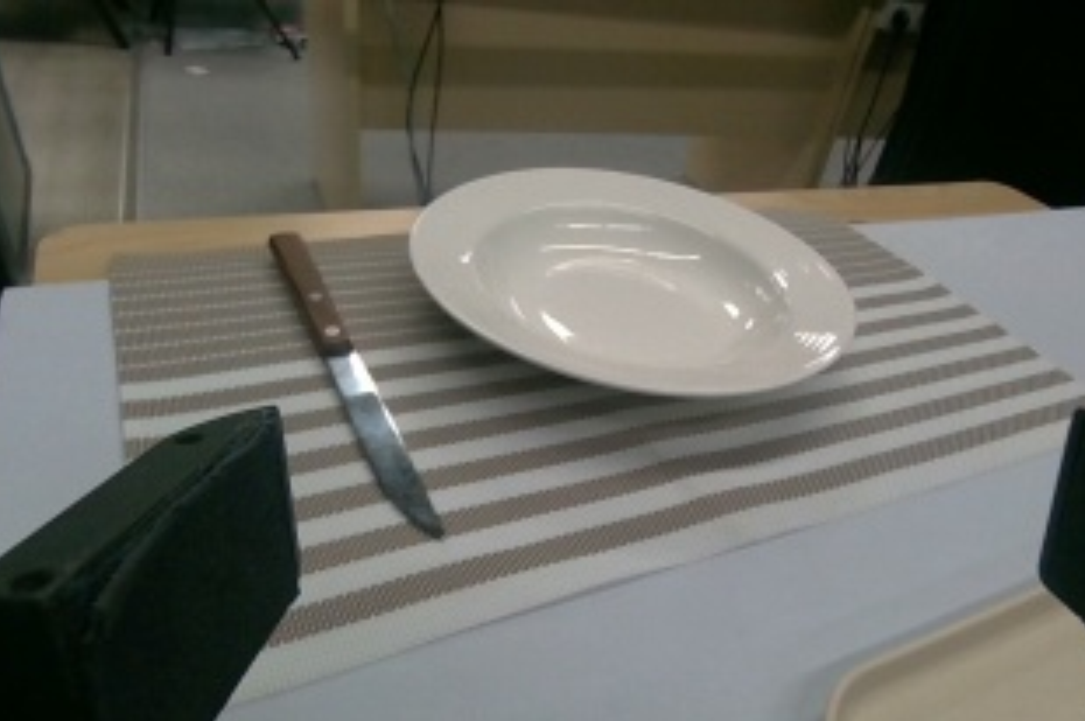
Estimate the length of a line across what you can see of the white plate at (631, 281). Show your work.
Physical size ≈ 20.7 cm
Edge pixels: (413, 228), (851, 337)
Size in the image = sqrt((851 - 413)^2 + (337 - 228)^2) = 451 px
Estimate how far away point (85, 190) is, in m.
1.761
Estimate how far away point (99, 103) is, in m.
2.157
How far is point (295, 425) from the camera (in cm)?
28.9
